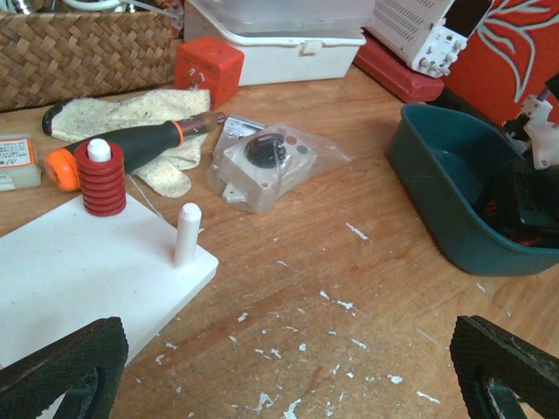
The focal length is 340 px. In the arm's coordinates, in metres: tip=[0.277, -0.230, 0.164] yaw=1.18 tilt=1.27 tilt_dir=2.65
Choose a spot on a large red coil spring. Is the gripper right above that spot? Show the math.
Large red coil spring: pixel (101, 179)
Where the gripper would land: below the image
Offset right in the image ≈ -0.106 m
Offset up in the image ≈ 0.134 m
Image right, in the arm's axes = (cos(yaw), sin(yaw)) = (cos(1.18), sin(1.18)) = (0.381, 0.925)
Image up, in the arm's axes = (-sin(yaw), cos(yaw)) = (-0.925, 0.381)
Move = offset right * image right + offset up * image up = -0.106 * (0.381, 0.925) + 0.134 * (-0.925, 0.381) = (-0.164, -0.047) m
Goal = tip + move = (0.277, -0.230) + (-0.164, -0.047) = (0.113, -0.277) m
Length of the move = sqrt((-0.164)^2 + (-0.047)^2) = 0.171 m
Lined up (within 0.02 m)? 0.171 >= 0.02, so no
